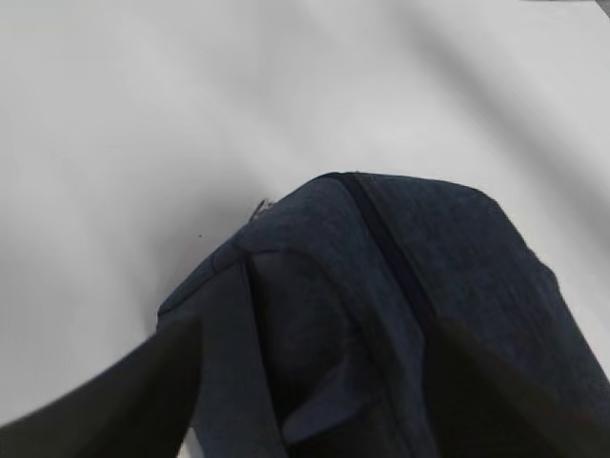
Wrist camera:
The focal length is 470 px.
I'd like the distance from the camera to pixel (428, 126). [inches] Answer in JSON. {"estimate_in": 17.8}
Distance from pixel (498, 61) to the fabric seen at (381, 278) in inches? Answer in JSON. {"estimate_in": 17.8}
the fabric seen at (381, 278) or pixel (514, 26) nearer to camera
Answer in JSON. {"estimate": "fabric seen at (381, 278)"}
